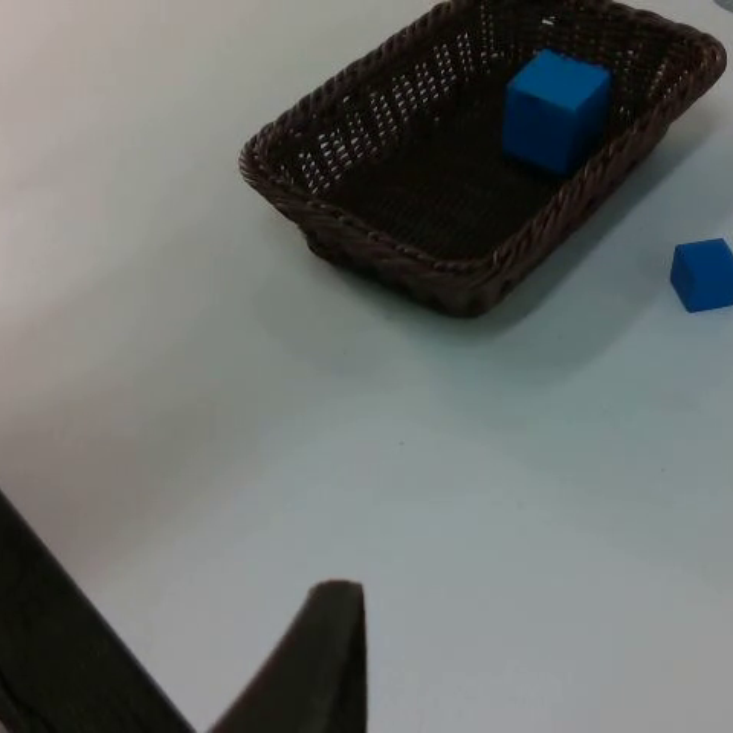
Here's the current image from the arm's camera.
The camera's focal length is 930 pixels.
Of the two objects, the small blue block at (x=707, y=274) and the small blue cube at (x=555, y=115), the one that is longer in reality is the small blue cube.
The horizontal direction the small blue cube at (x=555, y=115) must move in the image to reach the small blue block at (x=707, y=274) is right.
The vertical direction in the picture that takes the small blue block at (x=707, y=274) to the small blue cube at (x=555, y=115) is up.
